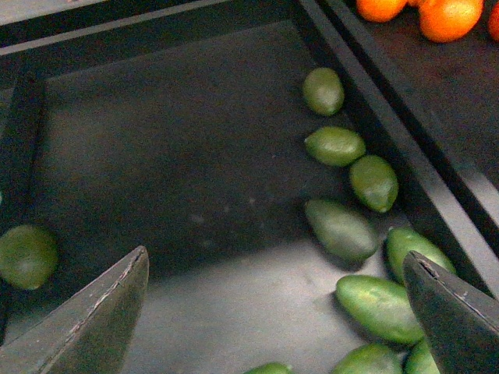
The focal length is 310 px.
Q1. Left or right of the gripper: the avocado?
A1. right

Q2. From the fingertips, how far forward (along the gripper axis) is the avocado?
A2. about 20.5 centimetres

